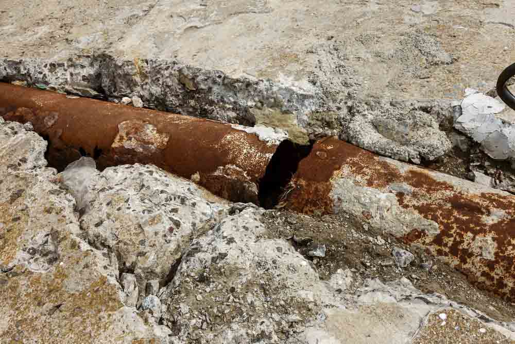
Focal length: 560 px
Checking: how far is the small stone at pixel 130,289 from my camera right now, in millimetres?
927 millimetres
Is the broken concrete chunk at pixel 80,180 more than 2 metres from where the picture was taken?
no
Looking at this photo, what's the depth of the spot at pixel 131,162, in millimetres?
1166 millimetres
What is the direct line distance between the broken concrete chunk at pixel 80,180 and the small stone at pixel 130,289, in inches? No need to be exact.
12 inches
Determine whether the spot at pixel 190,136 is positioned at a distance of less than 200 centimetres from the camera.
yes
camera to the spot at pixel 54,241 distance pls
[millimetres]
976 millimetres
